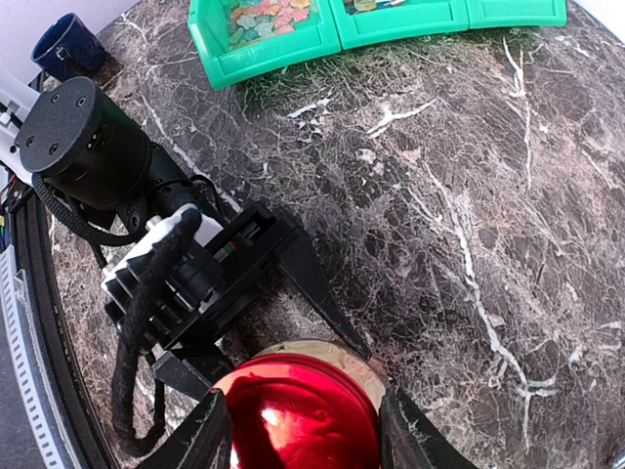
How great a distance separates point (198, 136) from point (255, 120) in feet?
0.188

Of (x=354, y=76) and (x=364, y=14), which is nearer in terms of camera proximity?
(x=364, y=14)

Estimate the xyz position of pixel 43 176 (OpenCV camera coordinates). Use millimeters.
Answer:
(-127, -29, 128)

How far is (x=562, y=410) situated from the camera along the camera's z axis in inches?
6.59

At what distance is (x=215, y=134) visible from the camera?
29.3 centimetres

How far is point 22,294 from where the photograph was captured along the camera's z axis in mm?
300

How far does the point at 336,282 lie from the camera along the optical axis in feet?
0.761

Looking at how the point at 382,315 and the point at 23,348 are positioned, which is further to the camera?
the point at 23,348

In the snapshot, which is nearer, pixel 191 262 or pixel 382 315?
pixel 191 262

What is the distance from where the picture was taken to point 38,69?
1.496 ft

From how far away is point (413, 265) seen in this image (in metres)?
0.223

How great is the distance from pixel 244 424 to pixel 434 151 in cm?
22.8

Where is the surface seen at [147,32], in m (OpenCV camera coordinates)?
(-0.221, -0.287, 0.381)

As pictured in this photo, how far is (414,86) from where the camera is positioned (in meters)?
0.262

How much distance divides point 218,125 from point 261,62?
72mm

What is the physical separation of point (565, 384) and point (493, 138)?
7.81 inches

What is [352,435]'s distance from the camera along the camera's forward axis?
0.284ft
